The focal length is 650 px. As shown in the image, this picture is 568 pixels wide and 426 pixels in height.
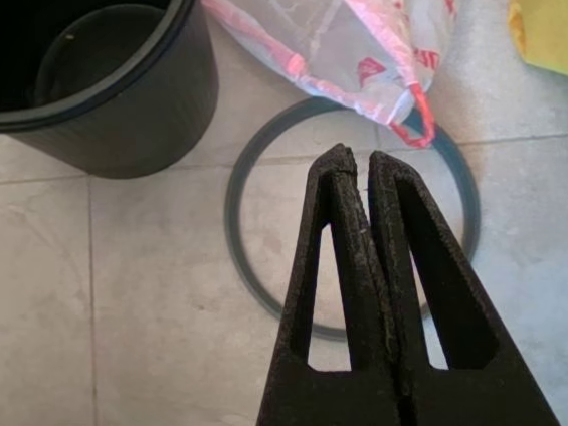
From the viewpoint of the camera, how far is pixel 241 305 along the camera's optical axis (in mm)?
656

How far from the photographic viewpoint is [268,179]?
67.4cm

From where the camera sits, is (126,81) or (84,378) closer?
(126,81)

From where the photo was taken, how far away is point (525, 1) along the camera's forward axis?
627 millimetres

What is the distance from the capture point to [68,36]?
2.293 ft

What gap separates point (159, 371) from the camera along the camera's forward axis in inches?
25.69

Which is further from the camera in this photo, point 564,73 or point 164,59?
point 564,73

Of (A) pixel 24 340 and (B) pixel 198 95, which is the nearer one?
(B) pixel 198 95

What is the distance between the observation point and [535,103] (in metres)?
0.666

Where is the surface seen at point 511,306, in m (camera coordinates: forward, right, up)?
(0.643, 0.228, -0.094)

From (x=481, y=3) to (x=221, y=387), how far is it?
0.482m

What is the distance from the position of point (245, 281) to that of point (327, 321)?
0.295 feet

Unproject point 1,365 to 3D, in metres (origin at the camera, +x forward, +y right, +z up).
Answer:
(0.662, -0.280, -0.151)

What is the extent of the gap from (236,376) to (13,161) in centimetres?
32.1

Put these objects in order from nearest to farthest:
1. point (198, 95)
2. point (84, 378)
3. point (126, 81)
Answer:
point (126, 81) < point (198, 95) < point (84, 378)

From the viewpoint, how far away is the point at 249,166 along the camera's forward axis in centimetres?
67.4

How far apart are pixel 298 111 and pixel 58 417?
0.388 meters

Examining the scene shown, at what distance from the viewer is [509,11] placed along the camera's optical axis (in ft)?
2.200

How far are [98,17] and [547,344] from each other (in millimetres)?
577

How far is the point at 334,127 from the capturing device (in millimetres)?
676

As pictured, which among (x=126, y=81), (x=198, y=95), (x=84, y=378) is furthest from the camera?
(x=84, y=378)

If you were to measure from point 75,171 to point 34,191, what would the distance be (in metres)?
0.047

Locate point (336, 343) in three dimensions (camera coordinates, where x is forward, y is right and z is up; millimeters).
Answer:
(642, 52, -128)
